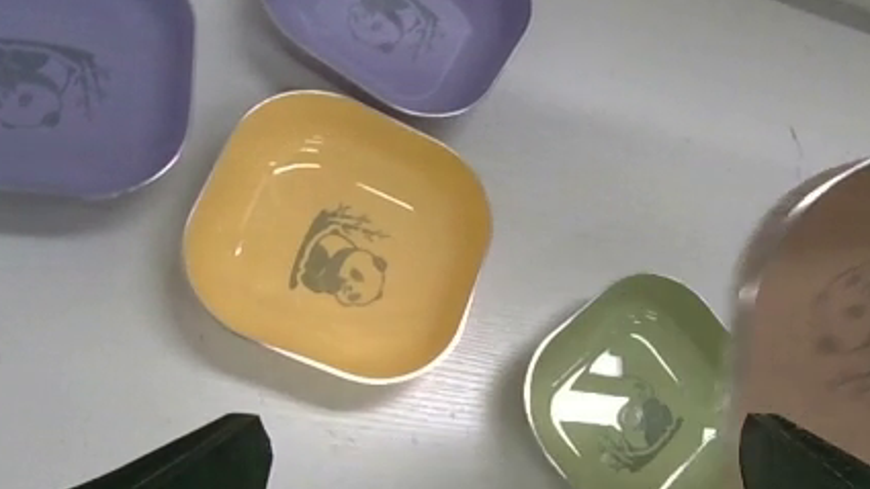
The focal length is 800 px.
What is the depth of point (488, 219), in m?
0.432
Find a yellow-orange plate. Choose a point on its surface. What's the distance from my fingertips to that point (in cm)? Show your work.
Where the fingertips would meet: at (500, 430), depth ≈ 14.9 cm
Yellow-orange plate: at (336, 234), depth ≈ 43.2 cm
Ahead = object depth - fingertip depth = 43.2 - 14.9 = 28.3 cm
Right of the fingertips ≈ -9.9 cm
Down from the fingertips ≈ -7.5 cm
Straight-line distance = sqrt(ahead^2 + right^2 + down^2) = sqrt(28.3^2 + (-9.9)^2 + (-7.5)^2) = 30.9 cm
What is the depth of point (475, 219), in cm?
43.8
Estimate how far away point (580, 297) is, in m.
0.482
